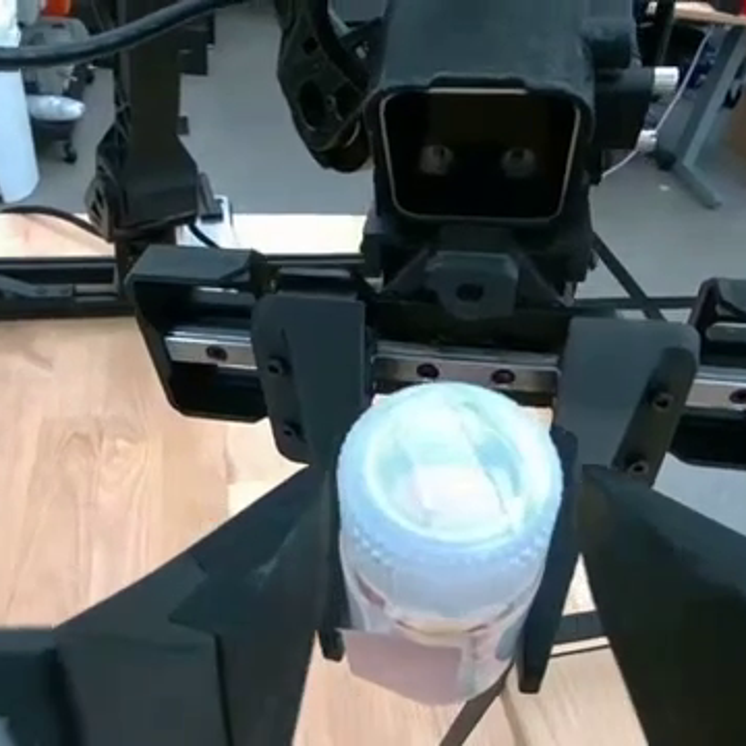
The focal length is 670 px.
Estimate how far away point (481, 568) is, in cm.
9.0
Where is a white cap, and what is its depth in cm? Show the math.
Location: (450, 473)
Edges: (449, 384), (449, 618)
Size in pixels = 618 - 384 = 234 px
Physical size ≈ 3.5 cm
Depth = focal length · physical size / size in pixels = 670 · 3.5 / 234 = 10.0 cm
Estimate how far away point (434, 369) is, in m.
0.185
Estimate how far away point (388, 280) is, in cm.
18.4
